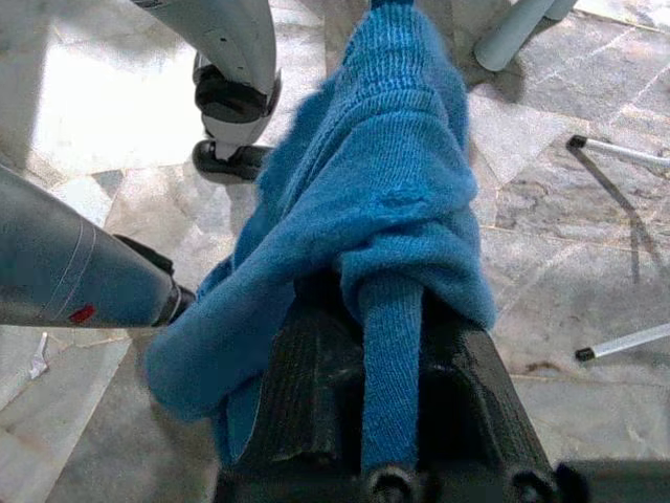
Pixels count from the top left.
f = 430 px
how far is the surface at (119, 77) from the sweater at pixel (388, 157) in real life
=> 35.7 in.
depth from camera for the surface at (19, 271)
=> 9.0 in.
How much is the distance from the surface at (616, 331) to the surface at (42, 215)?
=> 41.8 in.
